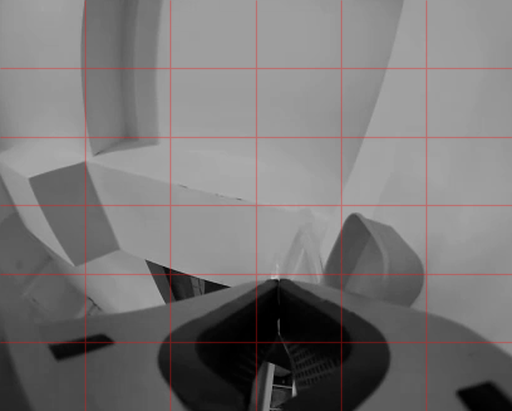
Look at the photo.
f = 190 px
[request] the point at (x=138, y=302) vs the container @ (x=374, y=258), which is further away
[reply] The point at (x=138, y=302).
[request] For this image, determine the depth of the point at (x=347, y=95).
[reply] 38.1 centimeters.
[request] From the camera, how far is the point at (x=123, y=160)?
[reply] 49.3 centimeters.
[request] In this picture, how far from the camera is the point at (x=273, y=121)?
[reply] 46.6 centimeters.
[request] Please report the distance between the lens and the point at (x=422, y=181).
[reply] 13.8 centimeters.
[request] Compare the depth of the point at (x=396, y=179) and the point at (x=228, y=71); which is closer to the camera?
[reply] The point at (x=396, y=179).
